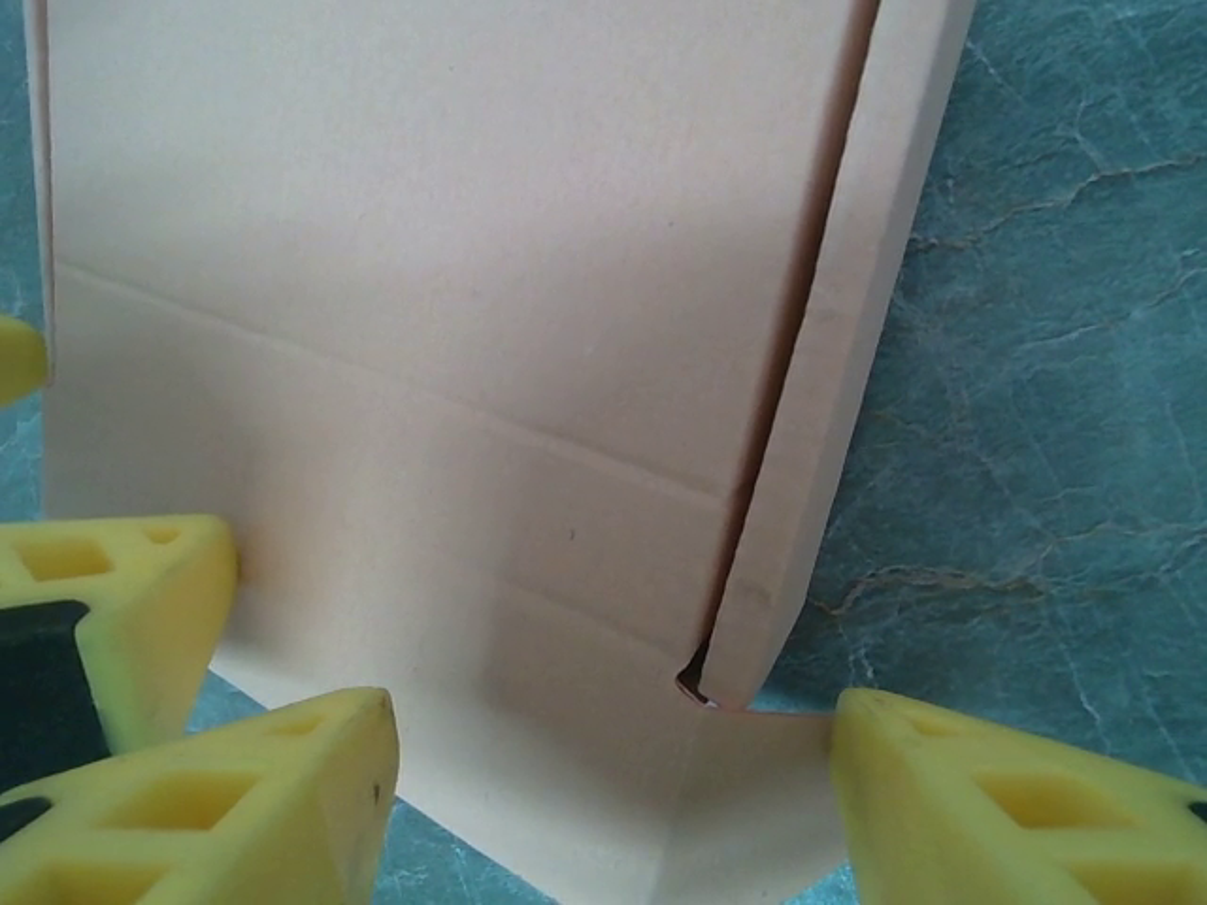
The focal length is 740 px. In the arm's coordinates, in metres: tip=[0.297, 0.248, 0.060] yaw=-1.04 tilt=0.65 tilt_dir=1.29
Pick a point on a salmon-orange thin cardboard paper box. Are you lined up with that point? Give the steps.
Salmon-orange thin cardboard paper box: at (472, 296)
Going straight down, the gripper lands at: (635, 708)
Offset right in the image ≈ -0.022 m
Offset up in the image ≈ 0.056 m
Image right, in the arm's axes = (cos(yaw), sin(yaw)) = (cos(-1.04), sin(-1.04)) = (0.506, -0.862)
Image up, in the arm's axes = (-sin(yaw), cos(yaw)) = (0.862, 0.506)
Move = offset right · image right + offset up · image up = -0.022 · (0.506, -0.862) + 0.056 · (0.862, 0.506) = (0.037, 0.047) m
Target = tip + move = (0.297, 0.248) + (0.037, 0.047) = (0.334, 0.295) m
Distance to move = √(0.037² + 0.047²) = 0.060 m
Lined up (within 0.02 m)? 0.060 ≥ 0.02, so no
